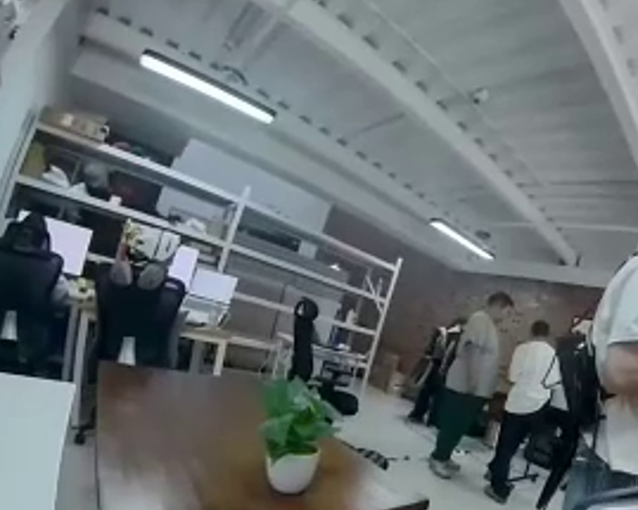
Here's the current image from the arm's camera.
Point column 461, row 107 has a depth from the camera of 2807 mm.
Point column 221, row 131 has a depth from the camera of 4160 mm.
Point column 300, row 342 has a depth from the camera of 2791 mm.
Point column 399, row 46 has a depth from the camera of 2532 mm.
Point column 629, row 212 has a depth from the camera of 2647 mm.
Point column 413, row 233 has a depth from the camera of 5122 mm.
